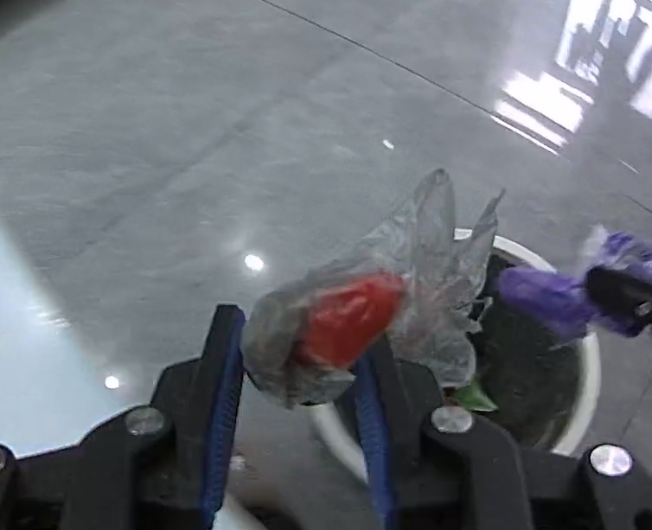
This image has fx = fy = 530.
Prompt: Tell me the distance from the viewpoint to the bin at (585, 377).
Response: Around 40.9 cm.

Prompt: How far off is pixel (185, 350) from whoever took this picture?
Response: Around 71.3 cm.

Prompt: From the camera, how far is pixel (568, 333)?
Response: Around 23.2 cm.

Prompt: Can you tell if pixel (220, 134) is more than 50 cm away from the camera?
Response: Yes.

